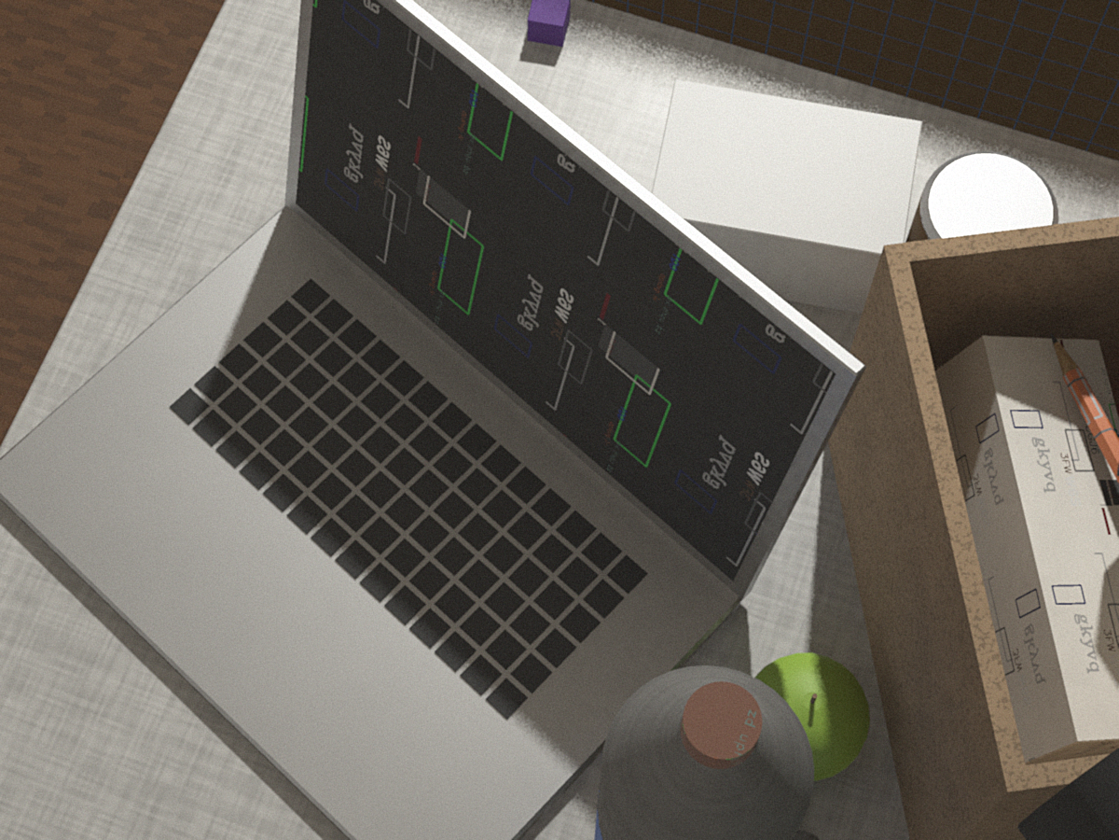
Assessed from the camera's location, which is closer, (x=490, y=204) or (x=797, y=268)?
(x=490, y=204)

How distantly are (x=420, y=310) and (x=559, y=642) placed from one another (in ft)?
0.69

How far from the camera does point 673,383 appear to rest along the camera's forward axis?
1016 mm

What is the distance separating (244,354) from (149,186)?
0.13 metres

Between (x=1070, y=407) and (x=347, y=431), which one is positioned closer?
(x=1070, y=407)

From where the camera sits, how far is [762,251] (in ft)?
3.70

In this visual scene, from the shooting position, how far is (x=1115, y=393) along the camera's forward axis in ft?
3.71

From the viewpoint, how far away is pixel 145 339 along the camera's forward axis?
1.15 m

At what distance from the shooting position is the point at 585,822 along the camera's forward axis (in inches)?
41.62

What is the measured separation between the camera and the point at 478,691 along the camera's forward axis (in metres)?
1.07

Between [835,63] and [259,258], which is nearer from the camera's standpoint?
[259,258]

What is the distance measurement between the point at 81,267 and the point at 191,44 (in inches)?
11.83

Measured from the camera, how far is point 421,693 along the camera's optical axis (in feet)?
3.52

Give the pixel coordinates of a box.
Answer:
[789, 187]

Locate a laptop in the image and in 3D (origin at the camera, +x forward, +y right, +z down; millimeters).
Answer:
(437, 445), at (1126, -68, 14)

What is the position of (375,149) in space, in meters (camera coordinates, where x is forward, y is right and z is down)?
(1.082, -0.099, -0.145)

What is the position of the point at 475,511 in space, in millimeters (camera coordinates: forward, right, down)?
(1112, -47, 51)

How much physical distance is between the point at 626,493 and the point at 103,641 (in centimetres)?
29.6

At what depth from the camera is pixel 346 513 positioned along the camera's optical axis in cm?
111.0
